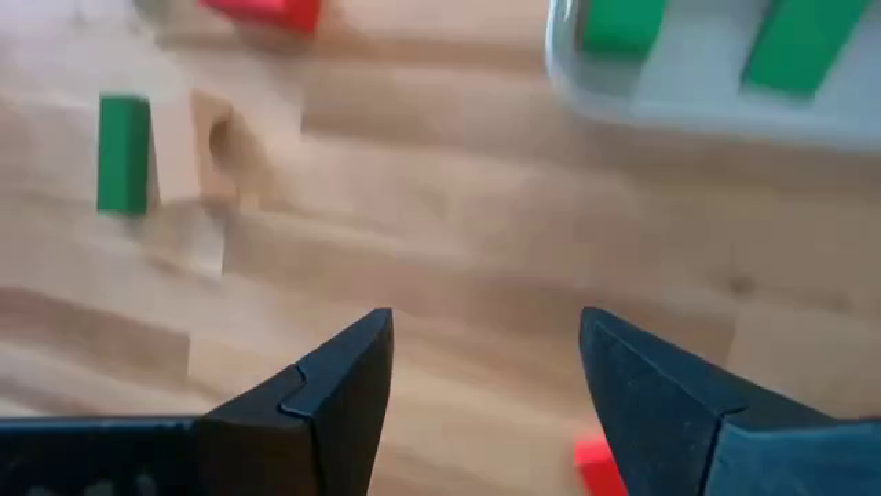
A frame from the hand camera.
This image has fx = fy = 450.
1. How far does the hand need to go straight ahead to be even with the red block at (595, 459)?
I'd say 75 millimeters.
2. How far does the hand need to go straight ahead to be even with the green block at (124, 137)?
I'd say 191 millimeters.
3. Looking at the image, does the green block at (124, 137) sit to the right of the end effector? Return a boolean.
false
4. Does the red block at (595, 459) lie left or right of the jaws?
Right, that's it.
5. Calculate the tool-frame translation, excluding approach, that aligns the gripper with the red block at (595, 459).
It's 62 millimeters to the right and 121 millimeters down in the gripper's frame.
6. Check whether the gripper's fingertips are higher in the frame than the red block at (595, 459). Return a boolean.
True.
